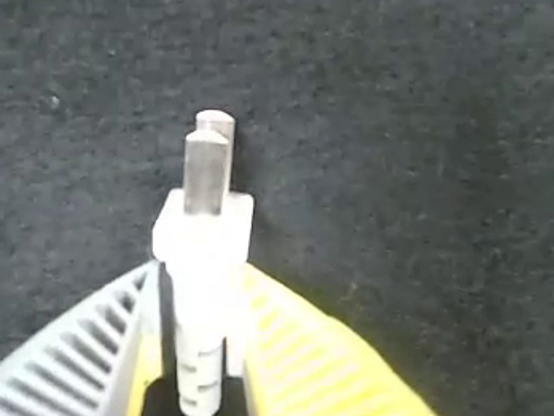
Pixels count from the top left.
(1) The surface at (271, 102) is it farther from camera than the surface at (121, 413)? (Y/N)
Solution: Y
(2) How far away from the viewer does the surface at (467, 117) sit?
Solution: 14.5 centimeters
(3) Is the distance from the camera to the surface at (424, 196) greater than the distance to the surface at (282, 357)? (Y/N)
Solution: Y
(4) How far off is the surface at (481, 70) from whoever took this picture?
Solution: 14.1 centimeters
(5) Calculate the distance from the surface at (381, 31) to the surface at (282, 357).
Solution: 6.6 centimeters
